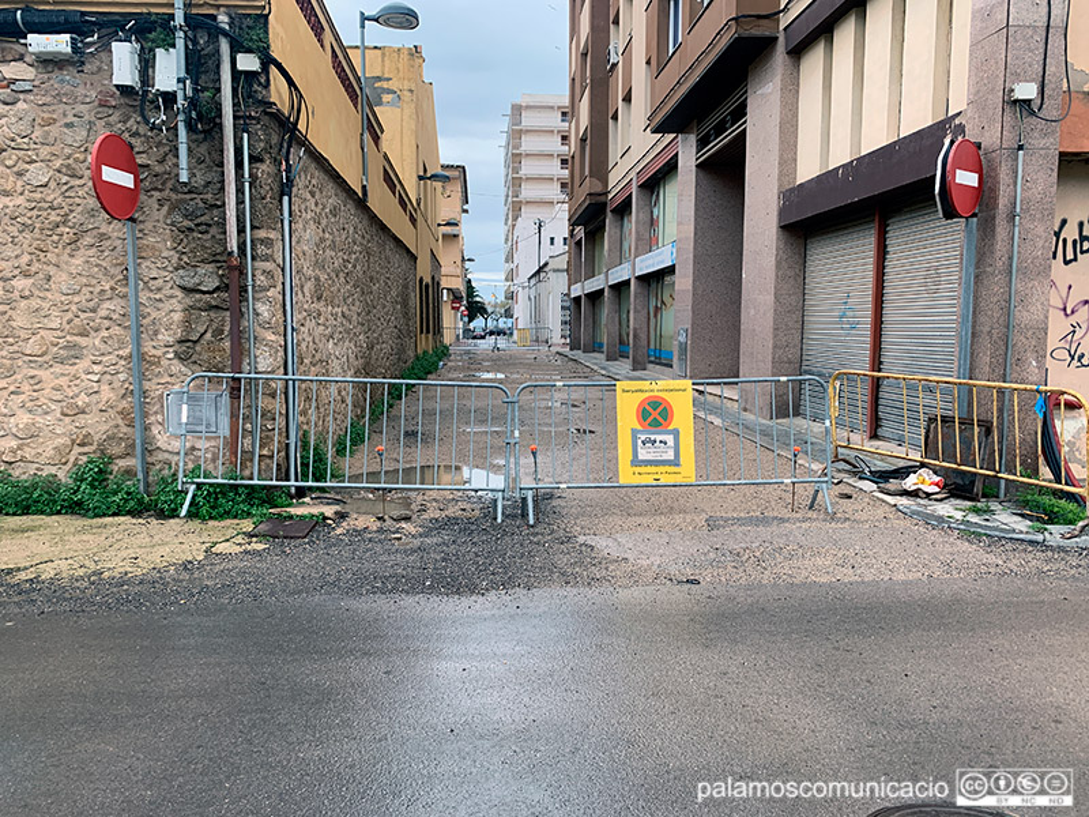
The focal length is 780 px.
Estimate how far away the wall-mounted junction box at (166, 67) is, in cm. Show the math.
Opposite edges: (166, 49), (165, 92)
Physical size ≈ 36.3 cm
Apparent size = sqrt((166 - 165)^2 + (92 - 49)^2) = 43 px
Distance from the camera = focal length * physical size / apparent size = 780 * 36.3 / 43 = 658.5 cm
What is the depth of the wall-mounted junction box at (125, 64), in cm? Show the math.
Opposite edges: (125, 40), (126, 87)
Physical size ≈ 38.9 cm
Apparent size = sqrt((126 - 125)^2 + (87 - 40)^2) = 47 px
Distance from the camera = focal length * physical size / apparent size = 780 * 38.9 / 47 = 645.6 cm
